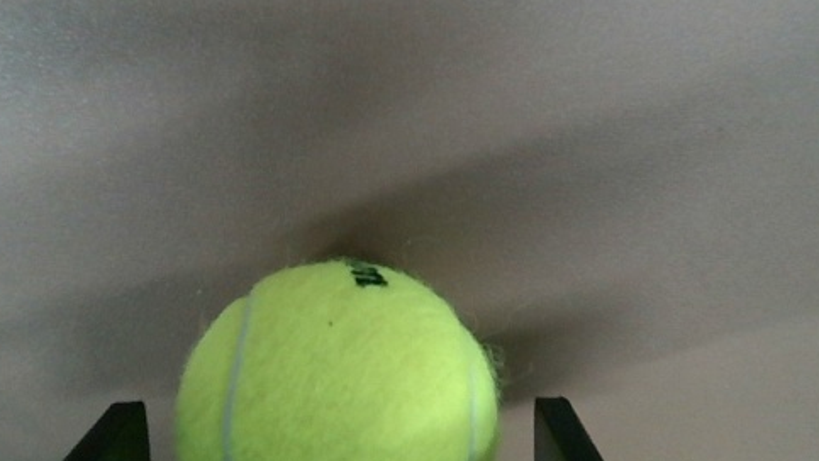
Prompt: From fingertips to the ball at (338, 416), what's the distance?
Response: 51 millimeters.

